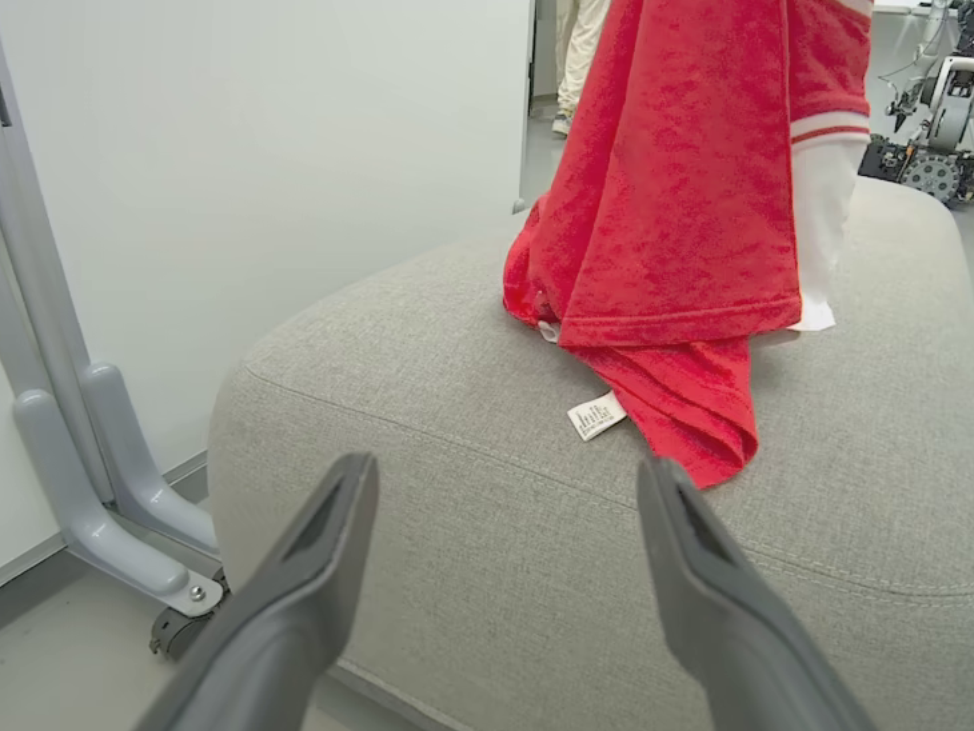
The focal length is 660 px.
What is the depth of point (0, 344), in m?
0.586
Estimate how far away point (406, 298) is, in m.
0.519
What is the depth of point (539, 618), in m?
0.380
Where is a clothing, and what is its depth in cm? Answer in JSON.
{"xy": [687, 183], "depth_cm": 35.3}
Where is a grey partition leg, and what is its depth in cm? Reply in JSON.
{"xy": [74, 490], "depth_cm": 67.1}
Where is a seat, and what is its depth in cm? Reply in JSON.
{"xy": [569, 543], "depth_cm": 36.6}
